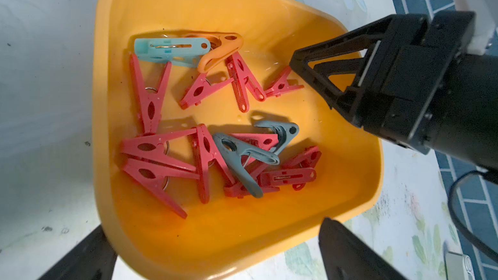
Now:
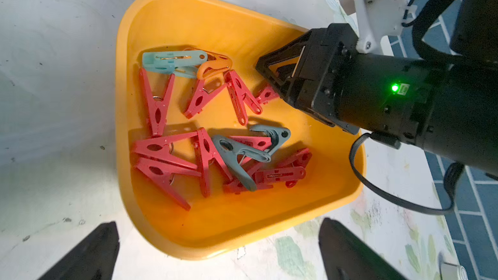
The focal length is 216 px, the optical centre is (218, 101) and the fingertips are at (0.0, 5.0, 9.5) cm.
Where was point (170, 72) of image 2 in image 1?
[167, 61]
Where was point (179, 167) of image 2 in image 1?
[175, 170]
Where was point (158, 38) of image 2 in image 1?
[151, 18]
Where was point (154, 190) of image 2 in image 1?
[145, 195]
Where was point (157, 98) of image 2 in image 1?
[150, 90]
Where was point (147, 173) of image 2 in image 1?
[136, 177]
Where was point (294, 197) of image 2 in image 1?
[303, 202]
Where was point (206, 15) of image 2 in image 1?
out of view
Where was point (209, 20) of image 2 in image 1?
out of view
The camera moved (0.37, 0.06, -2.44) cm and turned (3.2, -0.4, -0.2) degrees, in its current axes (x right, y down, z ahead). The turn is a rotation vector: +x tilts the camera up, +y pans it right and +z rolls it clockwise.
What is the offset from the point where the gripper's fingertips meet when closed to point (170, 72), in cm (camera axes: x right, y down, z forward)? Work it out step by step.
Same point in image 1: (167, 61)
Lens distortion: small
Without the rotation = (167, 61) rotated by (-3.2, 0.4, 0.2) degrees = (169, 73)
Disparity in x = 169 - 170 = -1 px, too small to triangulate
Depth ≈ 20.1 cm
Right of the camera ≈ -4.4 cm
Down from the camera ≈ -2.4 cm
Offset = (right, down, depth) - fingertips = (-4.4, -2.4, 20.1) - (0.0, 5.0, 9.5) = (-4.4, -7.4, 10.6) cm
Between the fingers? no
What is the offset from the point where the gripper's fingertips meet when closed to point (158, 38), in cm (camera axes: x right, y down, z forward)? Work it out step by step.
Same point in image 1: (151, 18)
Lens distortion: small
Without the rotation = (151, 18) rotated by (-3.2, 0.4, 0.2) degrees = (154, 32)
Disparity in y = 32 - 38 = -6 px, too small to triangulate
Depth ≈ 19.2 cm
Right of the camera ≈ -5.3 cm
Down from the camera ≈ -5.2 cm
Offset = (right, down, depth) - fingertips = (-5.3, -5.2, 19.2) - (0.0, 5.0, 9.5) = (-5.3, -10.2, 9.7) cm
Between the fingers? no
